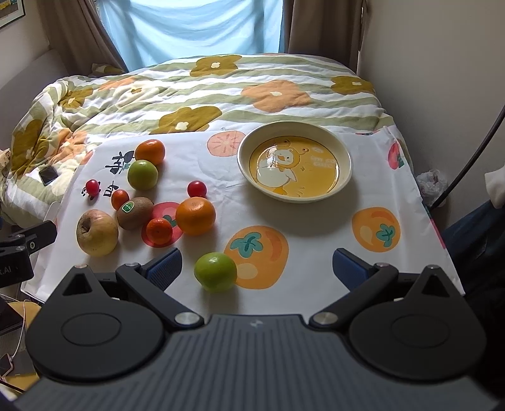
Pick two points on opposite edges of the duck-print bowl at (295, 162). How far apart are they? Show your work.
Physical size ≈ 20.1 cm
Edges: (237, 156), (352, 167)
Apparent size = √((352 − 237)² + (167 − 156)²) = 116 px
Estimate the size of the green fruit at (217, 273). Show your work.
Physical size ≈ 5.2 cm
Edges: (203, 255), (229, 288)
Apparent size = √((229 − 203)² + (288 − 255)²) = 42 px
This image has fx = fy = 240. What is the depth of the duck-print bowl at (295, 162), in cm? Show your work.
Distance from the camera = focal length × physical size / apparent size = 240 × 20.1 / 116 = 41.6 cm
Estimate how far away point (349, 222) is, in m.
0.353
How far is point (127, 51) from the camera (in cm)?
136.8
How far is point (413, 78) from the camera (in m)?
0.811
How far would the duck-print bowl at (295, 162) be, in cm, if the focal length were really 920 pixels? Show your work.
Distance from the camera = focal length × physical size / apparent size = 920 × 20.1 / 116 = 159.4 cm
